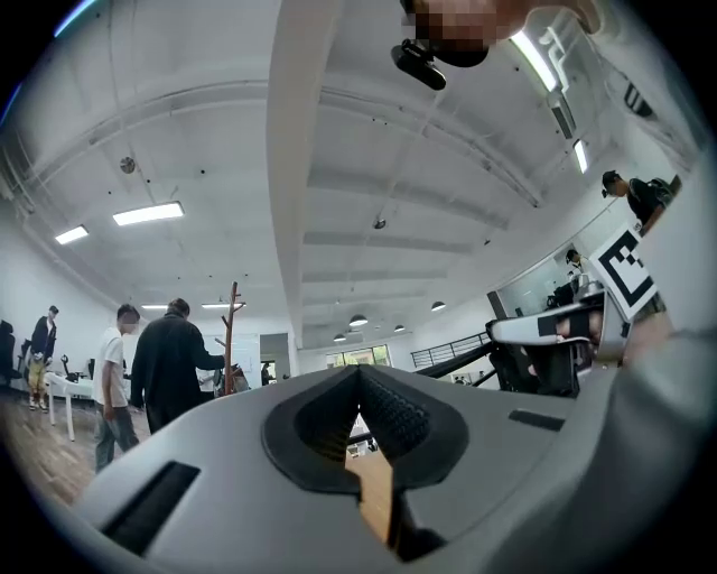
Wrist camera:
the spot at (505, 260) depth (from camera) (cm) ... 472.6
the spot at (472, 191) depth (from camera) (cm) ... 295.5
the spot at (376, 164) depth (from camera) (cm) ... 229.3
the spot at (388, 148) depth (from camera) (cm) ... 207.2
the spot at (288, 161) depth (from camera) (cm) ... 80.2
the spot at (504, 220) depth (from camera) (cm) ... 399.6
